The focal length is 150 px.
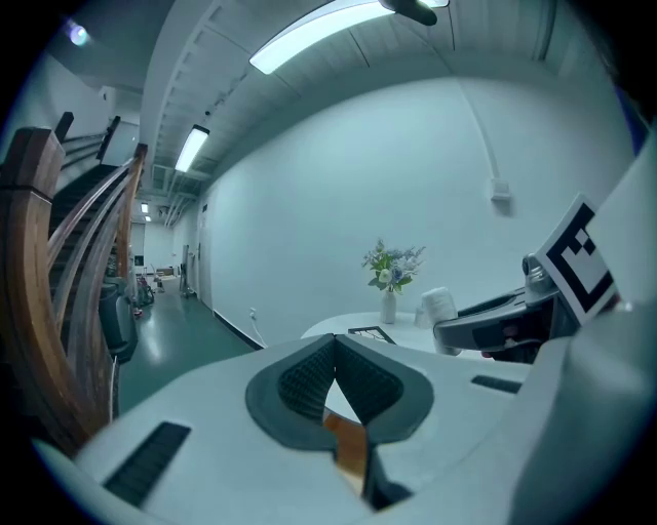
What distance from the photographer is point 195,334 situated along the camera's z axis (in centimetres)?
137.7

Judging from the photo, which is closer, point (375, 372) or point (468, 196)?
point (375, 372)

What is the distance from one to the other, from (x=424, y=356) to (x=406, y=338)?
465 millimetres

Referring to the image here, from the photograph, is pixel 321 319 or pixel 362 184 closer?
pixel 362 184

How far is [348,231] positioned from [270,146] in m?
1.282

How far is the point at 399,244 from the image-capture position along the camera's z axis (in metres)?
0.708

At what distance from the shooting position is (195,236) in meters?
2.558

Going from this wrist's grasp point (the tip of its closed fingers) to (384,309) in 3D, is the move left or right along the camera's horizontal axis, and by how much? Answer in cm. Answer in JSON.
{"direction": "right", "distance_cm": 19.8}

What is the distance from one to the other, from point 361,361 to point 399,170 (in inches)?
34.55

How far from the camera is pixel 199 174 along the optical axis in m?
2.047

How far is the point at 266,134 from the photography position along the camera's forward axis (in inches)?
53.26

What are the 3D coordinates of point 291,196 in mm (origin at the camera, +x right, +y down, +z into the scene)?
(-299, -478, 1089)

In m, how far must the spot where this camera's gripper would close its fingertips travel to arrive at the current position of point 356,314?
0.587

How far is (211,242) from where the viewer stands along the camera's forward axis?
77.97 inches

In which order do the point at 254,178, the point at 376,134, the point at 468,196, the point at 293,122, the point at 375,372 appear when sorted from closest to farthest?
the point at 375,372
the point at 468,196
the point at 376,134
the point at 293,122
the point at 254,178

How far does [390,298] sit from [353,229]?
429 millimetres

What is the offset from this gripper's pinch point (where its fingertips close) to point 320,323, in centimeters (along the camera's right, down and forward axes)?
(-4.7, 18.6, 45.1)

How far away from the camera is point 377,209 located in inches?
30.06

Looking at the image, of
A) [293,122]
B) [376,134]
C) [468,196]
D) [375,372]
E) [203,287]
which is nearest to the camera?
[375,372]

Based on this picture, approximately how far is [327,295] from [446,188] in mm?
845

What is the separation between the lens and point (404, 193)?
691mm

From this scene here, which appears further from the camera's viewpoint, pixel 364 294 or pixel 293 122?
pixel 293 122

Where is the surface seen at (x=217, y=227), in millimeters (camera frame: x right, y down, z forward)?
(-1598, -467, 1868)

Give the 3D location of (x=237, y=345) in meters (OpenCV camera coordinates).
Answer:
(-0.997, 0.906, 1.389)

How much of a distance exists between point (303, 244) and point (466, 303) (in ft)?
3.144

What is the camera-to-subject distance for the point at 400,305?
70.0 centimetres

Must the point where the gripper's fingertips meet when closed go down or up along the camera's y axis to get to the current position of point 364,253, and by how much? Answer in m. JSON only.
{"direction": "up", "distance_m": 0.088}
